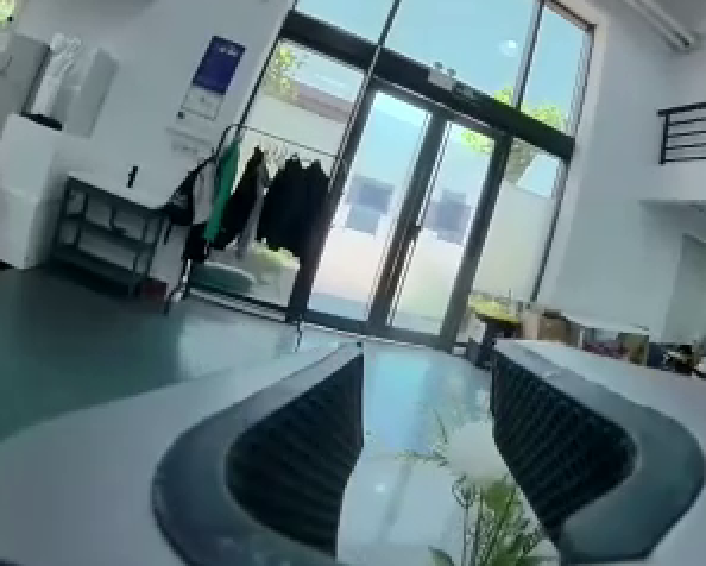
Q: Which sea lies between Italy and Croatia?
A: The Adriatic Sea lies between Italy and Croatia.
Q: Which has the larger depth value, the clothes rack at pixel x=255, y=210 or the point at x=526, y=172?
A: the point at x=526, y=172
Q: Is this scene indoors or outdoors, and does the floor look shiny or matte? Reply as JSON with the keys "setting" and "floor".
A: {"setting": "indoors", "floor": "shiny"}
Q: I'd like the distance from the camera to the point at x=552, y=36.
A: 10.5 ft
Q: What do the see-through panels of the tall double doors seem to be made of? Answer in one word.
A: Glass
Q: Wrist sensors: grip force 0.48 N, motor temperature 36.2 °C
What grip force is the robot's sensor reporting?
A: 0.48 N
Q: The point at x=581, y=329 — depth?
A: 10.5 ft
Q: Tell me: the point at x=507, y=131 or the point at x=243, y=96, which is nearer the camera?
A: the point at x=243, y=96
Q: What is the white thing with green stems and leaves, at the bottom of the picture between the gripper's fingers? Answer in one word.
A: Flower
